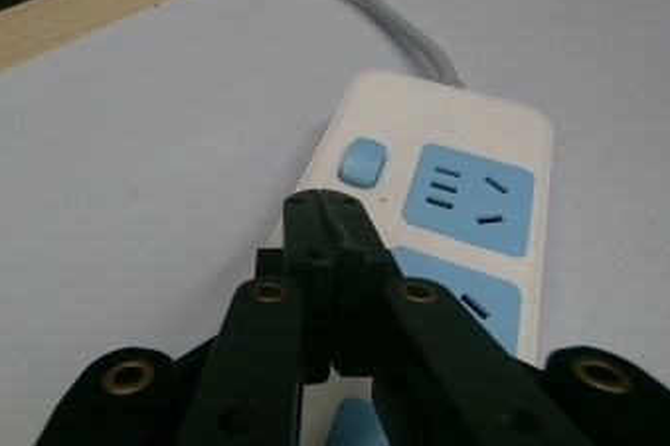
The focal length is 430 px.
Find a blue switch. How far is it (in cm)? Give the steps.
Position in the image: (360, 162)
Endpoints: (344, 155), (381, 170)
Span in pixels = sqrt((381 - 344)^2 + (170 - 155)^2) = 40 px
Physical span ≈ 1.2 cm
Depth = focal length * physical span / span in pixels = 430 * 1.2 / 40 = 12.9 cm
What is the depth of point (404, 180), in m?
0.13
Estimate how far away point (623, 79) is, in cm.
20.6
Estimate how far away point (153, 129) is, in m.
0.19
